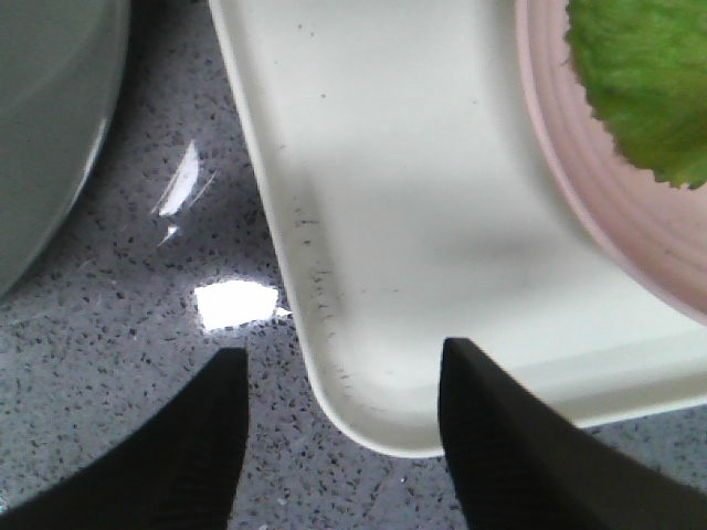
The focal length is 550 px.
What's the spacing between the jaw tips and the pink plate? roughly 0.115m
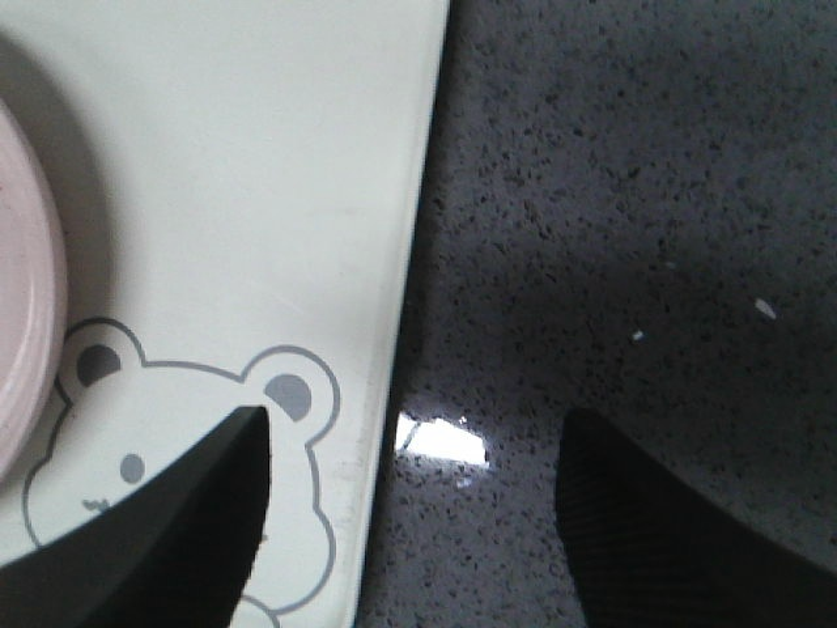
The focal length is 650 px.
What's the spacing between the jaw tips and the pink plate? roughly 0.176m
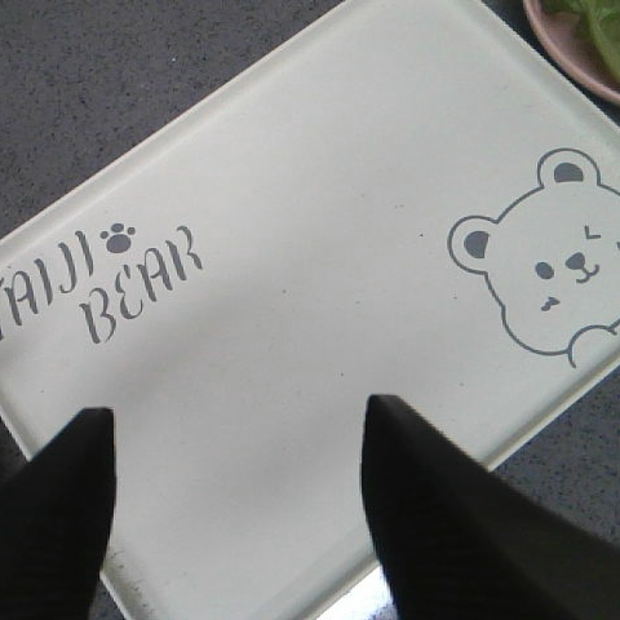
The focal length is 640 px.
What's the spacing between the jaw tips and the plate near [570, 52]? roughly 0.378m
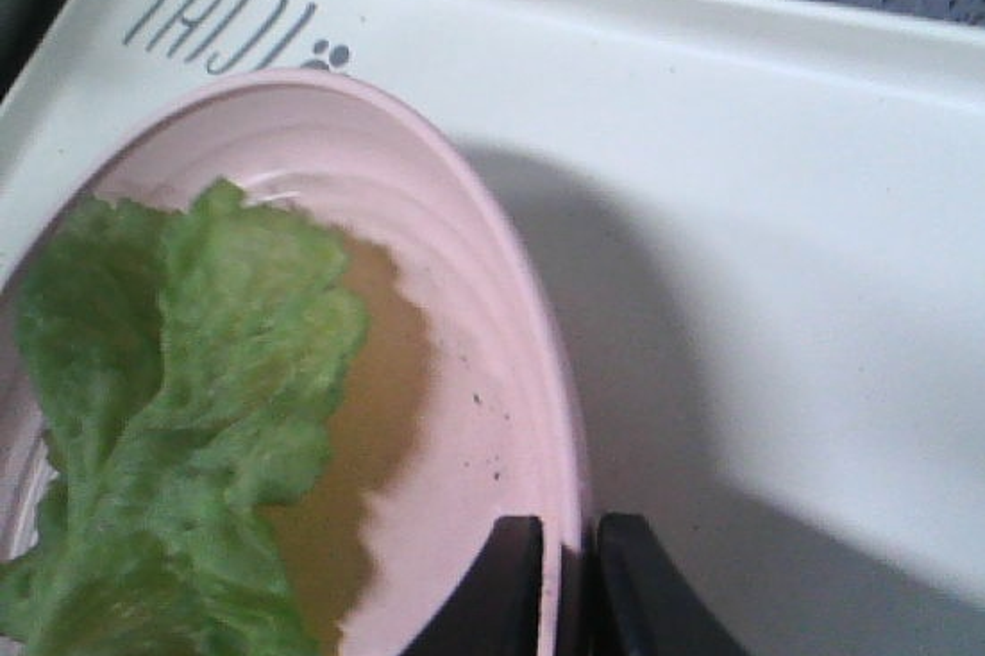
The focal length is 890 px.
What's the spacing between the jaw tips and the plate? roughly 0.054m
